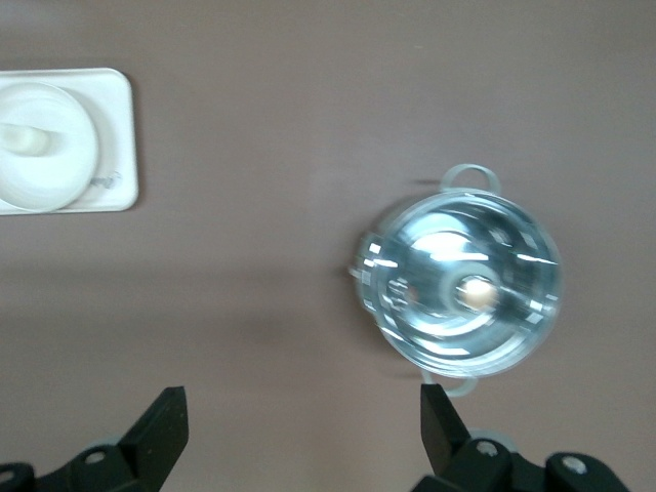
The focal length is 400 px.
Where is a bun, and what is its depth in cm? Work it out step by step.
Pixel: (25, 136)
Opposite edges: (22, 154), (26, 126)
Size in pixels = √((26 − 22)² + (154 − 126)²) = 28 px
Physical size ≈ 4.4 cm
Depth = focal length × physical size ÷ size in pixels = 400 × 4.4 ÷ 28 = 62.9 cm
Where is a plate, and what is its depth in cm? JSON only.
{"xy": [51, 169], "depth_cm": 63.1}
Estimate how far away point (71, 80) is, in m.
0.618
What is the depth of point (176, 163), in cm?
63.0
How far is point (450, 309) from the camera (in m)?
0.487
